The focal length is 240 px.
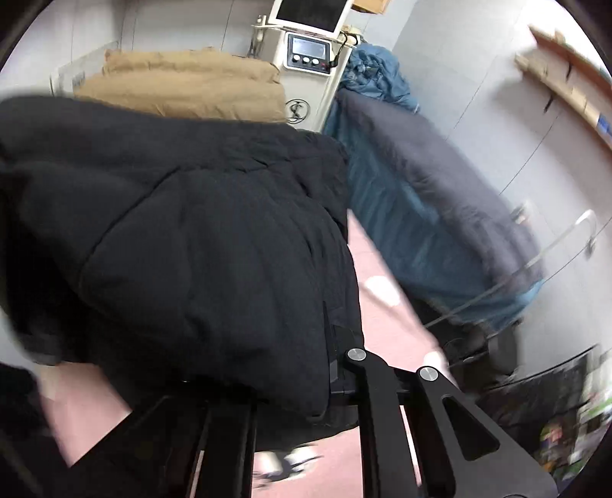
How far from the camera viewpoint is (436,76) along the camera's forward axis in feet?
4.272

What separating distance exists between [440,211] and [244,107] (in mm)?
747

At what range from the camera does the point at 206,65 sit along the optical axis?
374 millimetres

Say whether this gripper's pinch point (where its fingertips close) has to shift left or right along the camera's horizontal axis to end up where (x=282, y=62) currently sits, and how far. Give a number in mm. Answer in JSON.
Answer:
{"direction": "left", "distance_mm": 84}

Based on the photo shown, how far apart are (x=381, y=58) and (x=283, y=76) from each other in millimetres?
883

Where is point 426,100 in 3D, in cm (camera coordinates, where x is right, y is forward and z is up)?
(101.0, 145.8, 122.1)

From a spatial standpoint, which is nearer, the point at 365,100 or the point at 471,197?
the point at 471,197

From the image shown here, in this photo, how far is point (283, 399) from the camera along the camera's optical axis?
66 millimetres

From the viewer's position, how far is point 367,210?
1178 millimetres

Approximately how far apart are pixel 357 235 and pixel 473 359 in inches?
43.83

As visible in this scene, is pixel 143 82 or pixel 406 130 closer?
pixel 143 82

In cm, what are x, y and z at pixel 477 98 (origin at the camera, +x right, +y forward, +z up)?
(119.7, 103.1, 103.6)

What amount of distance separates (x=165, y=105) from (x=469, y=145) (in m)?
1.690

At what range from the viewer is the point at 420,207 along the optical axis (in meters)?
0.862

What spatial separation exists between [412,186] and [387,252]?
13.11 inches

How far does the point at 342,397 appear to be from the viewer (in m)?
0.069

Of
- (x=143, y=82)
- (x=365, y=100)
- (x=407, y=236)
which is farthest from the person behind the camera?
(x=365, y=100)

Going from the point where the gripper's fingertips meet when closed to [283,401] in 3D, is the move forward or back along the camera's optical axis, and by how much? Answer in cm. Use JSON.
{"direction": "back", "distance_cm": 6.4}

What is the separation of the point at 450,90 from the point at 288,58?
134.6 cm

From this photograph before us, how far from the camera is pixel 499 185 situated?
1.032 metres

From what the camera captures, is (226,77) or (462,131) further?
(462,131)

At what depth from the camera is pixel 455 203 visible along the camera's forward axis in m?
0.721

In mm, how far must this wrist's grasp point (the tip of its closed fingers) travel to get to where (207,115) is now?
418

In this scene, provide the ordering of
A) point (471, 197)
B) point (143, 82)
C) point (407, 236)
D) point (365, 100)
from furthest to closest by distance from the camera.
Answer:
point (365, 100) → point (407, 236) → point (471, 197) → point (143, 82)

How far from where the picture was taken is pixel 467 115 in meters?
1.146

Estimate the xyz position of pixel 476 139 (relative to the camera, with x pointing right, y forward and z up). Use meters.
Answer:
(1.155, 1.126, 0.730)

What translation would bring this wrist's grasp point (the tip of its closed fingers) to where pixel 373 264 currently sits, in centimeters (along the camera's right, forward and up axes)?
(13.4, 31.0, 0.6)
